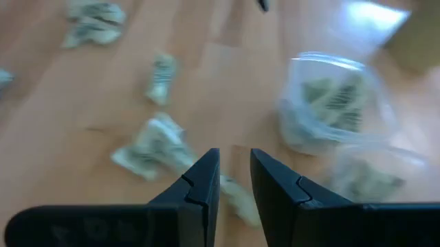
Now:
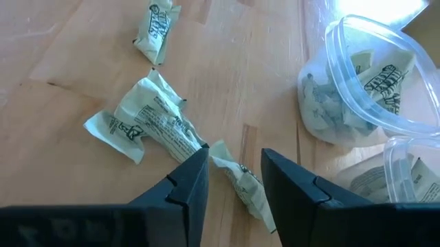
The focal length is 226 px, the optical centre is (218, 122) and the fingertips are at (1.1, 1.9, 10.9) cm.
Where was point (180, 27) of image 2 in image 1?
[180, 75]
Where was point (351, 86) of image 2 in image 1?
[314, 107]
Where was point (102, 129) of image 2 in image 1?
[125, 158]
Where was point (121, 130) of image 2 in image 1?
[138, 158]
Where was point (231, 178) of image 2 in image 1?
[221, 187]
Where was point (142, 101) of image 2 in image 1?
[152, 136]
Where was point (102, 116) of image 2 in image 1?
[125, 149]
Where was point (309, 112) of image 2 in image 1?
[287, 130]
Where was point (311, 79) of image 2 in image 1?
[287, 103]
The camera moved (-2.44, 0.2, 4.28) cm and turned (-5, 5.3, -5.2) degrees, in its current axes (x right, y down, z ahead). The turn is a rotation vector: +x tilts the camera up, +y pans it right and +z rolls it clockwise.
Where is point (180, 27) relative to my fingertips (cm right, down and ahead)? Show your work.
In image 1: (180, 75)
Lens distortion: small
Without the rotation = (180, 75) rotated by (5, -5.3, 5.2) degrees = (163, 48)
Parallax in y = 48 - 27 = 21 px
Pixels from centre = 48 - 122 = -74 px
Depth = (focal length · move down - pixels from centre · move ahead) / parallax = (226 · 0.2 - (-74) · 4.28) / 21 = (45.2 - (-316.72)) / 21 = 361.92 / 21 = 17.2 cm
Right of the camera = (x - centre x) · depth / focal length = (180 - 218) · 17.2 / 226 = -2.9 cm
Down from the camera = (y - centre y) · depth / focal length = (27 - 122) · 17.2 / 226 = -7.2 cm
Offset = (right, down, depth) - fingertips = (-2.9, -7.2, 17.2) - (1.1, 1.9, 10.9) = (-4.0, -9.1, 6.3) cm
Between the fingers? no
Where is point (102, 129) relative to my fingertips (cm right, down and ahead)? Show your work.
In image 1: (125, 158)
Lens distortion: small
Without the rotation = (125, 158) rotated by (5, -5.3, 5.2) degrees = (98, 129)
Parallax in x = 98 - 102 = -4 px, too small to triangulate
Depth by eye ≈ 11.1 cm
Right of the camera = (x - centre x) · depth / focal length = (102 - 218) · 11.1 / 226 = -5.7 cm
Down from the camera = (y - centre y) · depth / focal length = (129 - 122) · 11.1 / 226 = 0.3 cm
Offset = (right, down, depth) - fingertips = (-5.7, 0.3, 11.1) - (1.1, 1.9, 10.9) = (-6.8, -1.6, 0.2) cm
Between the fingers? no
